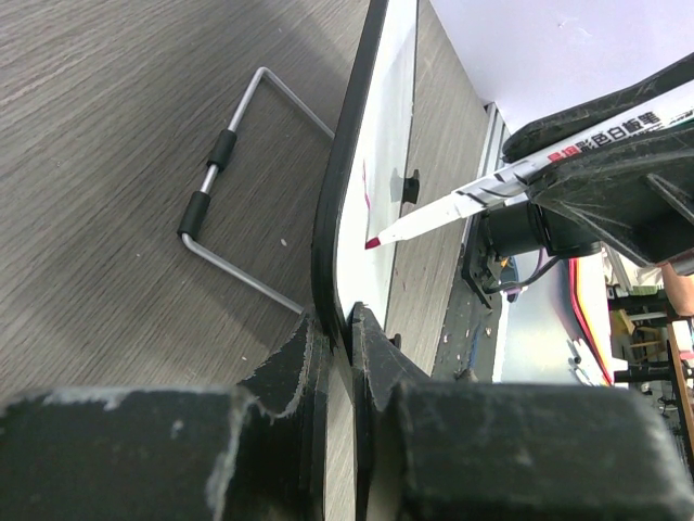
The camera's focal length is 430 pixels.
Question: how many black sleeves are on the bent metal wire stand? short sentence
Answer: There are two black sleeves on the wire stand.

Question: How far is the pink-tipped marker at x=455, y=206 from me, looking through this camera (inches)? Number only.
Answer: 5.6

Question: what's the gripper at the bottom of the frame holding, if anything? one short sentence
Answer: It's gripping the edge of a small black-framed whiteboard.

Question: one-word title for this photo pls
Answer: Whiteboard

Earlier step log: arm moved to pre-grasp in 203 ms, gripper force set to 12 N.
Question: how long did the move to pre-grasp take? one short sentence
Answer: The move to pre-grasp took 203 ms.

